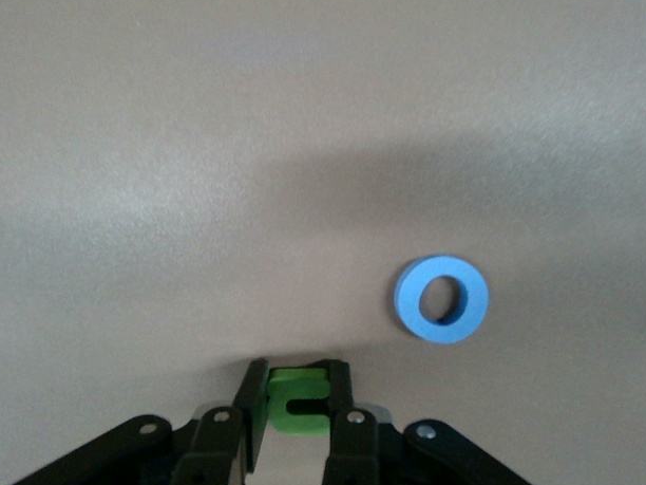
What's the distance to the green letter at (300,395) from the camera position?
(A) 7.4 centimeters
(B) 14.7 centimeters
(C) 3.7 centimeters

(B) 14.7 centimeters

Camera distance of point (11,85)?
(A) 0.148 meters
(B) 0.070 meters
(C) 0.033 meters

(A) 0.148 meters

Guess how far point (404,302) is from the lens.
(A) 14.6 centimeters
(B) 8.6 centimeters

(A) 14.6 centimeters

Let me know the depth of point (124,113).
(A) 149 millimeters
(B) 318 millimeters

(A) 149 millimeters

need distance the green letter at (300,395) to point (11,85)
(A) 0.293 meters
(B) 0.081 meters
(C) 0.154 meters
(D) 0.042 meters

(C) 0.154 meters

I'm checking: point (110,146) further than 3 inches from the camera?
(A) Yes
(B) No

(A) Yes

